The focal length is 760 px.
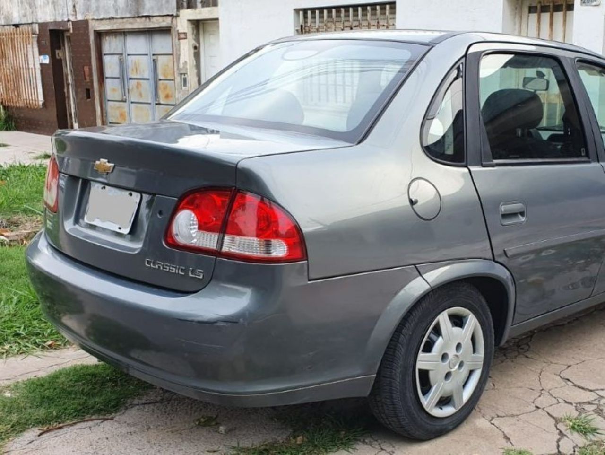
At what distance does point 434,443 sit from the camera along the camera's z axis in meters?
3.06

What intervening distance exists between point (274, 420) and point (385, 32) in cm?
179

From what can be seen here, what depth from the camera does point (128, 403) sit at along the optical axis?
338 cm

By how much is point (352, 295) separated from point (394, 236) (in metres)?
0.27

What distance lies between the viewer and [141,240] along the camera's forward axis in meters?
2.70

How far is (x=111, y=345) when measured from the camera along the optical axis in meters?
2.76

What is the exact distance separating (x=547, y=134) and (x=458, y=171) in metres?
0.82

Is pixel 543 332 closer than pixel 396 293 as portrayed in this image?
No

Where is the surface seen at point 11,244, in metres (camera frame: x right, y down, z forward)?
(-2.26, 0.13, 5.89)

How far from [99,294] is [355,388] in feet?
3.23

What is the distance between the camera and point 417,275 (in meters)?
2.77

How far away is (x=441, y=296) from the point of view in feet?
9.57

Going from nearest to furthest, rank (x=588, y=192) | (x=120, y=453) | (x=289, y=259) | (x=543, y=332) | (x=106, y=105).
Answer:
(x=289, y=259) < (x=120, y=453) < (x=588, y=192) < (x=543, y=332) < (x=106, y=105)

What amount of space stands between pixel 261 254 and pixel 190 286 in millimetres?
283

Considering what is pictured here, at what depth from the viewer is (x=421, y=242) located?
2779 millimetres

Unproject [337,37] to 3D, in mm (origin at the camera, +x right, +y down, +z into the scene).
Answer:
(164, -883, 3529)

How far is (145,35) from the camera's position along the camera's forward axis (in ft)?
41.5

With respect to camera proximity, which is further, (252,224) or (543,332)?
(543,332)

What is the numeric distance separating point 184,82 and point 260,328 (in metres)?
9.90

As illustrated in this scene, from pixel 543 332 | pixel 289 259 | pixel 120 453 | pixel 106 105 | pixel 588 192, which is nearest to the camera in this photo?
pixel 289 259

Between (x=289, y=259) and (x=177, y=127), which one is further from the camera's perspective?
(x=177, y=127)

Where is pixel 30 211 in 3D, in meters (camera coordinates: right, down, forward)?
(-2.47, -0.15, 6.89)

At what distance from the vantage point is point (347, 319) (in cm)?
260
